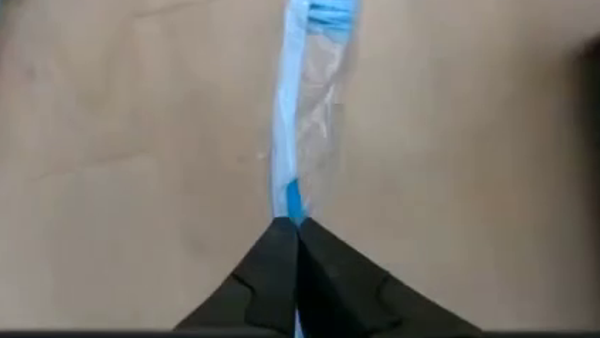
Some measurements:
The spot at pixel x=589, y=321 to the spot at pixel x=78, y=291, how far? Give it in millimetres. approximately 177mm
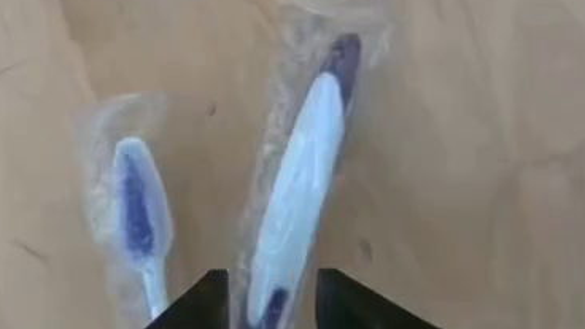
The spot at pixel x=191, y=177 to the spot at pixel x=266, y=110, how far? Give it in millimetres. approximately 25mm
